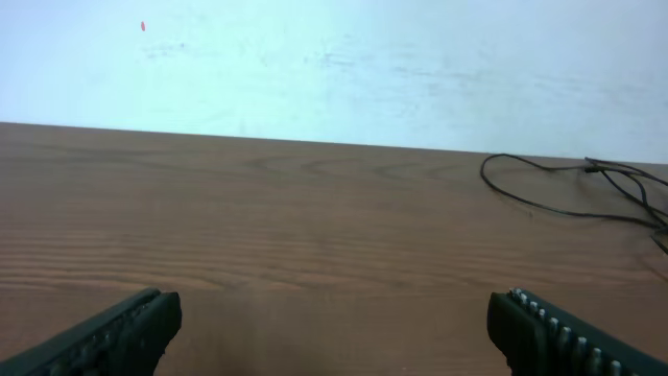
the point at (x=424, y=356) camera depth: 10.8 in
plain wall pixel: (x=334, y=63)
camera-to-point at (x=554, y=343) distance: 2.9 in
